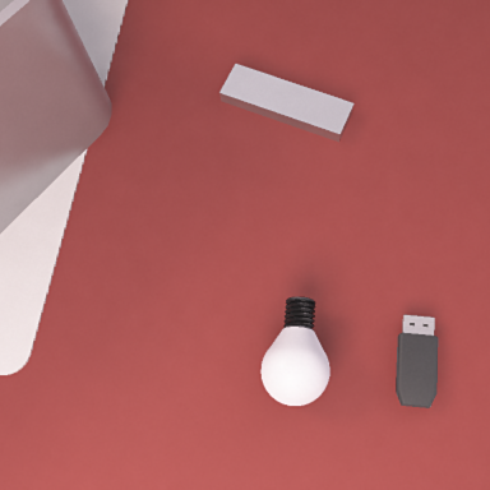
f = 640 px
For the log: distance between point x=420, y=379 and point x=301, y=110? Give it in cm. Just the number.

15.0

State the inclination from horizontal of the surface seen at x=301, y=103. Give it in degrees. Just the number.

0

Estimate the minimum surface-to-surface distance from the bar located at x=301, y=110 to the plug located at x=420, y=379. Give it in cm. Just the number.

9.9

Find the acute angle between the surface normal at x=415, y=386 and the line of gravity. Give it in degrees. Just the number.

1

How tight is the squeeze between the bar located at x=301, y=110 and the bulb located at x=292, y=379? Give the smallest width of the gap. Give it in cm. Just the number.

9.3

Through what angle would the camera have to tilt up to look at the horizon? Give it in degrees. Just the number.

67

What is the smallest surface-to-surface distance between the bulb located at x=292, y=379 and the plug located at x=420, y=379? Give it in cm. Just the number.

3.1

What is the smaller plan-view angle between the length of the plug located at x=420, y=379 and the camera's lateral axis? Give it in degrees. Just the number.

82

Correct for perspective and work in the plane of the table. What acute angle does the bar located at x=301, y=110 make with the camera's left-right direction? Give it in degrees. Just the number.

24

